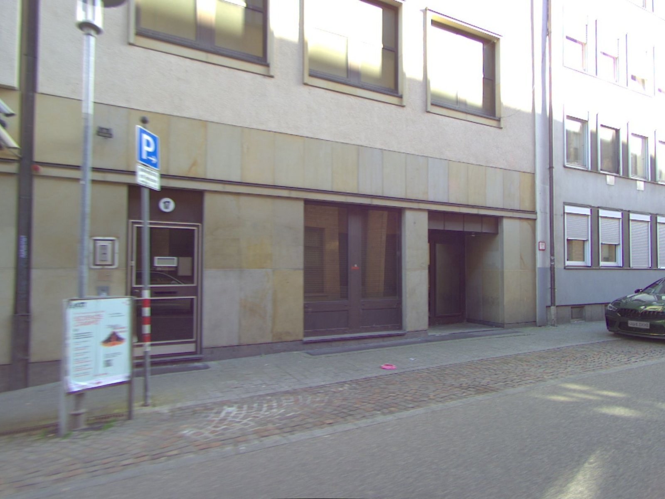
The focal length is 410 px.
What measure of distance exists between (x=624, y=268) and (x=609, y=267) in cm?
82

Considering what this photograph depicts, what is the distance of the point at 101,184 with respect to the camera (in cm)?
614

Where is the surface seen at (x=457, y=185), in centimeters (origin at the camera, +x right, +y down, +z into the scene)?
(290, -143, 962)

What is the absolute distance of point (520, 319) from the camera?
10540 mm

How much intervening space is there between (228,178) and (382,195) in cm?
322

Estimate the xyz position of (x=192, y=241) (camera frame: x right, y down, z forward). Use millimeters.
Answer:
(-2342, -131, 6770)

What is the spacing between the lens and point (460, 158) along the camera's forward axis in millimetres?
9776

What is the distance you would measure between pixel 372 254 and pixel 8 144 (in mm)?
6569

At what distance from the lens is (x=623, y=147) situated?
13.7m

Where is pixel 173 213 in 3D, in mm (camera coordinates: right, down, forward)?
(-2643, -569, 6712)

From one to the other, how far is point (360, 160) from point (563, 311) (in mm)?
7391

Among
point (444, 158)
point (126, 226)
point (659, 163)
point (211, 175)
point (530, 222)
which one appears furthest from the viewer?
point (659, 163)

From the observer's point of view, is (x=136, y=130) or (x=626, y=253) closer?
(x=136, y=130)

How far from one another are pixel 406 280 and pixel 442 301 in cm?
349

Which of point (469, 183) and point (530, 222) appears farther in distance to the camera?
point (530, 222)

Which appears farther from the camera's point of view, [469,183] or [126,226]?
[469,183]

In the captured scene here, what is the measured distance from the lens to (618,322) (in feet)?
31.2

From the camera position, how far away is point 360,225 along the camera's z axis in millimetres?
8919

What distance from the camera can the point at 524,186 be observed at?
10824 millimetres

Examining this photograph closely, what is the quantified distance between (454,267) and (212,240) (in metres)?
7.26

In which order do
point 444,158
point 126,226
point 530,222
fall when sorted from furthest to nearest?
point 530,222 → point 444,158 → point 126,226

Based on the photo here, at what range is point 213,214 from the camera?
6.91 m

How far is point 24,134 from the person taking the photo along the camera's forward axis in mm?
5716
